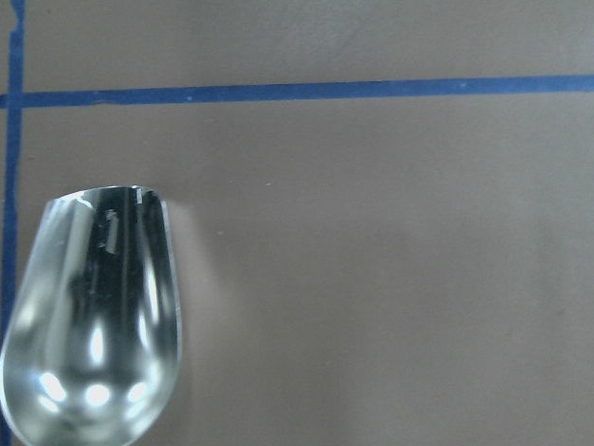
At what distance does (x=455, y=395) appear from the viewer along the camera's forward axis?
0.270m

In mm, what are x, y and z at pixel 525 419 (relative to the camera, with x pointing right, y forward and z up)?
(139, 268, -120)

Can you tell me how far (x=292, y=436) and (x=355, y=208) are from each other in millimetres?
146

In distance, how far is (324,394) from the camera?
27.2cm

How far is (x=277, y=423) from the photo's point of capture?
0.272m

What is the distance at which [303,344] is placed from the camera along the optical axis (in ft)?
0.896

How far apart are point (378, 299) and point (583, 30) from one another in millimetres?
211

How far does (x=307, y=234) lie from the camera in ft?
0.902

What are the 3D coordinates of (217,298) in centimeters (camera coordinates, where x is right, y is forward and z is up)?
(-4.9, 27.5, -4.7)

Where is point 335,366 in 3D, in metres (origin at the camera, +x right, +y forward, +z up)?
(0.023, 0.272, -0.088)

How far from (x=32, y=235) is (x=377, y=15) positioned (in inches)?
10.18

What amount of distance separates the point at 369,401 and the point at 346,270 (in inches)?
3.19

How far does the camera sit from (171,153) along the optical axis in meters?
0.278

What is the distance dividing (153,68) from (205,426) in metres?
0.227

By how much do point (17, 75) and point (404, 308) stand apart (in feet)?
0.945

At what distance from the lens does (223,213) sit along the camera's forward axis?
27.7cm

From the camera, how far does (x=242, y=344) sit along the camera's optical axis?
27.4 centimetres

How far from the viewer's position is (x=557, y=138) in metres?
0.272
